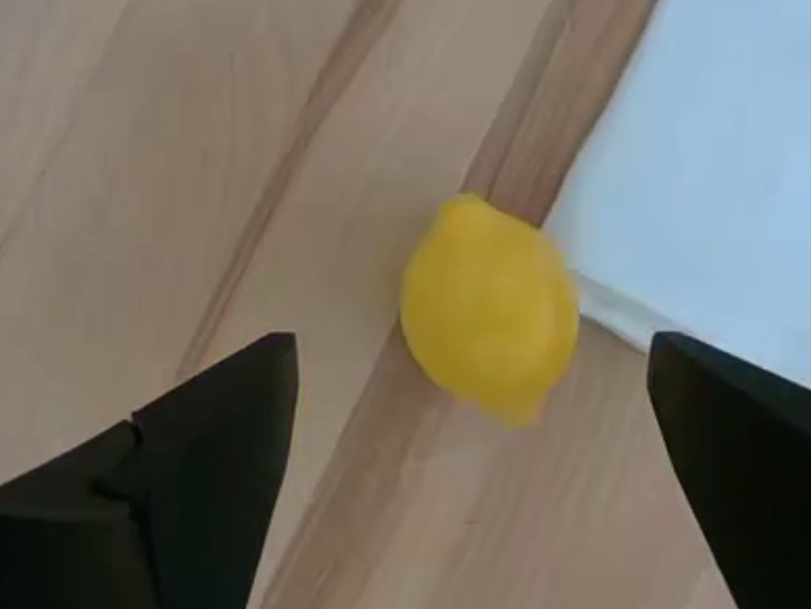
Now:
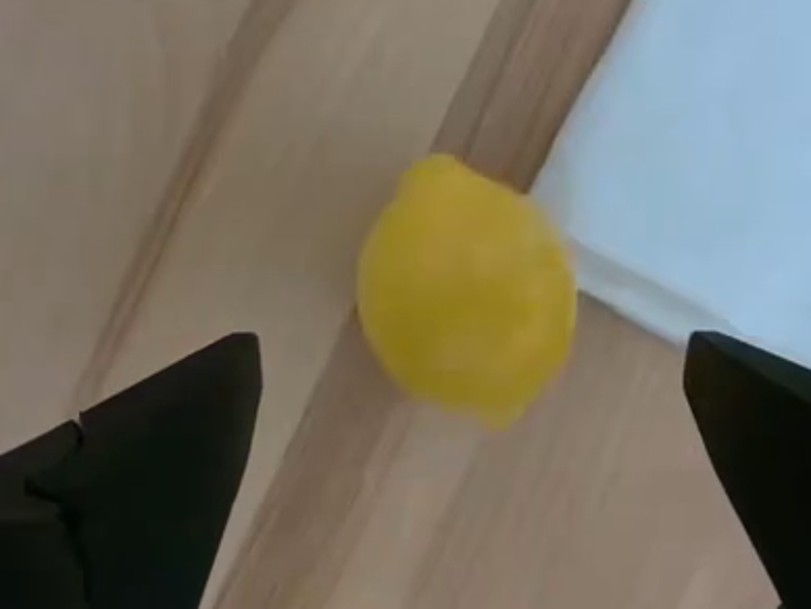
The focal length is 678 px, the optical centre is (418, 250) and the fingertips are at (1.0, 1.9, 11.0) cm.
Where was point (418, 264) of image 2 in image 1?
[449, 284]
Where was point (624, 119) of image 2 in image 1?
[619, 168]
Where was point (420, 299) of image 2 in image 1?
[451, 311]
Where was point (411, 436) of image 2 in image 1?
[443, 435]
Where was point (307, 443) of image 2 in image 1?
[354, 437]
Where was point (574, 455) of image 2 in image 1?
[582, 461]
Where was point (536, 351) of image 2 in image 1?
[545, 357]
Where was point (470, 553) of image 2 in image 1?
[492, 547]
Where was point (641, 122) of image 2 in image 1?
[633, 170]
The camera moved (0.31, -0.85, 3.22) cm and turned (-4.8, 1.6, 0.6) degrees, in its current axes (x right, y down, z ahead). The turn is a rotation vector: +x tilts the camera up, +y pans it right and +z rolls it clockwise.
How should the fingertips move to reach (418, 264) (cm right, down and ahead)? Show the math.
Same point in image 1: (449, 284)
Lens distortion: small
Without the rotation = (449, 284) rotated by (4.8, -1.6, -0.6) degrees = (430, 227)
Shift in y = 227 - 264 = -37 px
Pixels from centre = 227 - 250 = -23 px
Depth = (focal length * move down - pixels from centre * move ahead) / shift = (678 * (-0.85) - (-23) * 3.22) / (-37) = (-576.3 - (-74.06)) / (-37) = -502.24 / (-37) = 13.6 cm
Right of the camera = (x - centre x) * depth / focal length = (418 - 418) * 13.6 / 678 = 0.0 cm
Down from the camera = (y - centre y) * depth / focal length = (264 - 250) * 13.6 / 678 = 0.3 cm
Offset = (right, down, depth) - fingertips = (0.0, 0.3, 13.6) - (1.0, 1.9, 11.0) = (-1.0, -1.6, 2.6) cm
If I closed now, would that point be between the fingertips? no
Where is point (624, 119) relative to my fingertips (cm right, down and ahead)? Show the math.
Same point in image 1: (619, 168)
Lens distortion: small
Without the rotation = (619, 168) rotated by (4.8, -1.6, -0.6) degrees = (600, 108)
Shift in x = 600 - 624 = -24 px
Pixels from centre = 600 - 418 = 182 px
Depth = (focal length * move right - pixels from centre * move ahead) / shift = (678 * 0.31 - 182 * 3.22) / (-24) = (210.18 - 586.04) / (-24) = -375.86 / (-24) = 15.7 cm
Right of the camera = (x - centre x) * depth / focal length = (624 - 418) * 15.7 / 678 = 4.8 cm
Down from the camera = (y - centre y) * depth / focal length = (119 - 250) * 15.7 / 678 = -3.0 cm
Offset = (right, down, depth) - fingertips = (4.8, -3.0, 15.7) - (1.0, 1.9, 11.0) = (3.8, -4.9, 4.7) cm
If I closed now, would that point be between the fingertips? no
